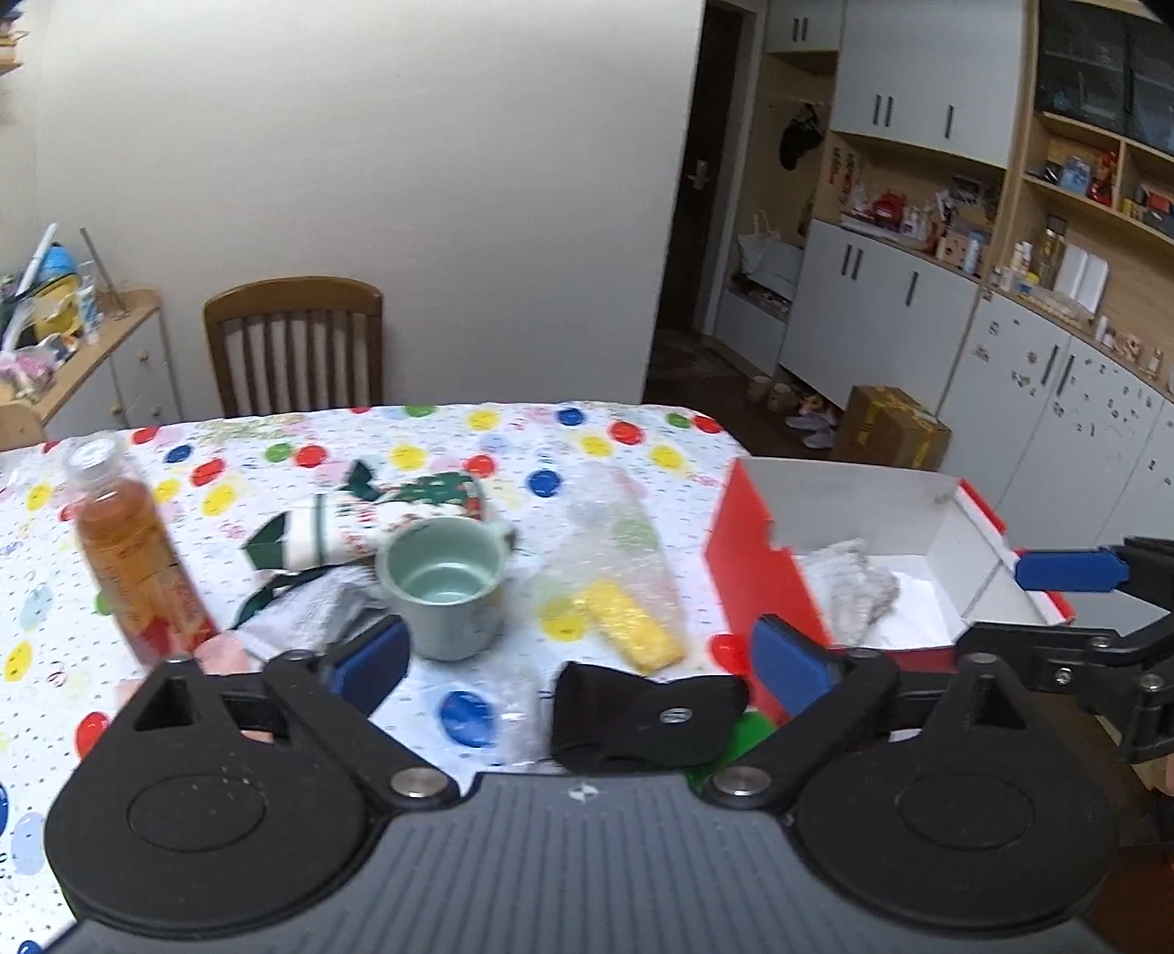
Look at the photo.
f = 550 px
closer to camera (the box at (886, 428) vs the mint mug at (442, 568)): The mint mug.
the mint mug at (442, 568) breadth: 8 centimetres.
